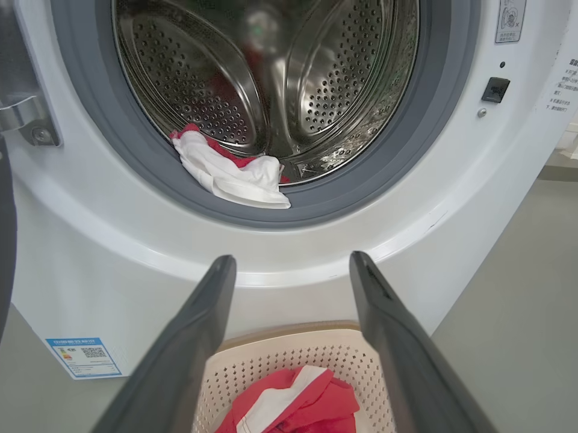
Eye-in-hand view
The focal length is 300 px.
the depth at point <276, 270>? Measure in mm. No need to be exact. Digits only. 361
In this picture, how far from the camera is point <127, 106>? Measure in mm. No need to be exact. Digits only. 243
Is point <279, 380> located more distant from the camera compared to point <106, 77>? Write 1 for yes and 0 for no. 1
What's the depth to point <460, 54>? Measure in mm. No need to be exact. Digits only. 231
For this image, is point <530, 77> less than 500 millimetres away from the camera? Write 1 for yes and 0 for no. 1
What's the z-distance of point <2, 202> from the camera? Measure in mm. No need to be exact. Digits only. 205
What is the true 3D distance from point <127, 106> to point <276, 270>? Measure in mm. No need to be exact. Digits only. 228
what's the real distance point <530, 77> to point <106, 77>
Measure in mm. No need to be exact. Digits only. 351
